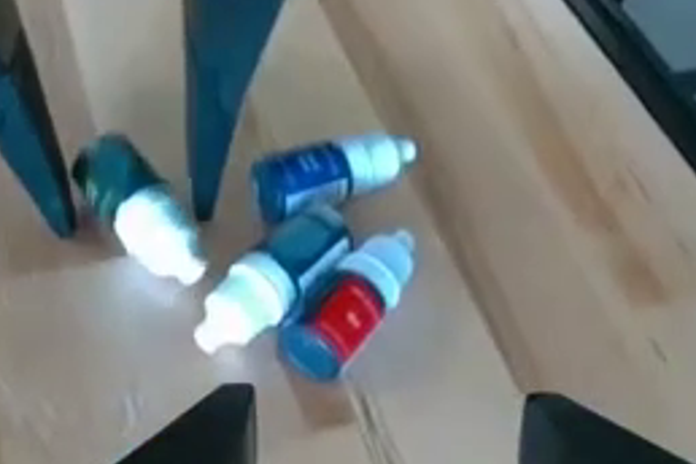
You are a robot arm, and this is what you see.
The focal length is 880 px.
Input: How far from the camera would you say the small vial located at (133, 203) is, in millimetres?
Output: Its depth is about 229 mm.
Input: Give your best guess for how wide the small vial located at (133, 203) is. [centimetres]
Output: Something like 1.8 cm.
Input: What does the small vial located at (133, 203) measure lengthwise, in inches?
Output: I'd say 1.9 in.
